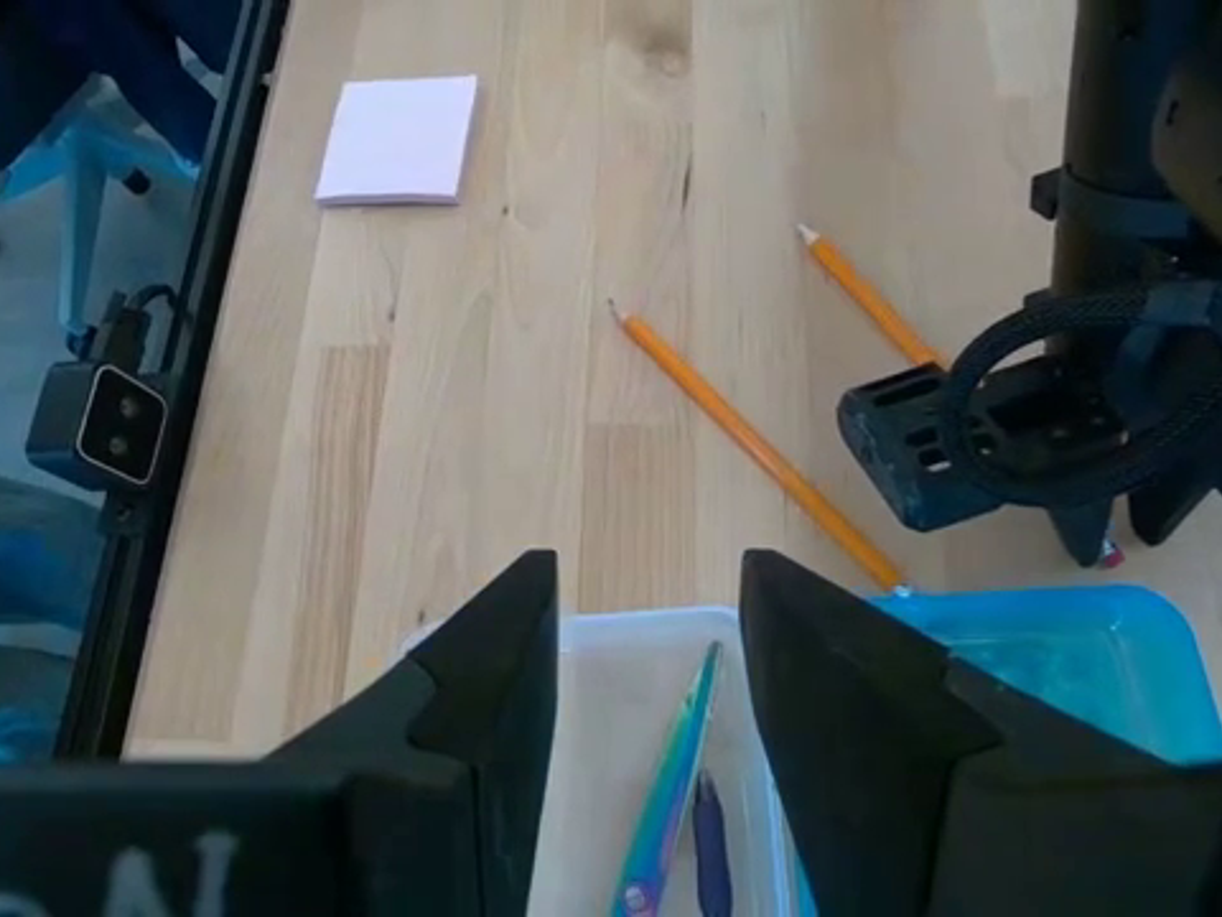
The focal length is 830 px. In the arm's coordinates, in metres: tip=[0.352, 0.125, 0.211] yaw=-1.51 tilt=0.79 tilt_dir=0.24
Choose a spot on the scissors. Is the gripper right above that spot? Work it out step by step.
Scissors: at (670, 780)
Going straight down, the gripper lands at: (699, 743)
Offset right in the picture ≈ -0.011 m
Offset up in the picture ≈ -0.013 m
Picture right, in the arm's axes = (cos(yaw), sin(yaw)) = (cos(-1.51), sin(-1.51)) = (0.061, -0.998)
Picture up, in the arm's axes = (-sin(yaw), cos(yaw)) = (0.998, 0.061)
Move = offset right × picture right + offset up × picture up = -0.011 × (0.061, -0.998) + (-0.013) × (0.998, 0.061) = (-0.014, 0.010) m
Goal = tip + move = (0.352, 0.125) + (-0.014, 0.010) = (0.338, 0.135) m
Length of the move = √((-0.014)² + 0.010²) = 0.017 m
Lined up (within 0.02 m)? 0.017 < 0.02, so yes
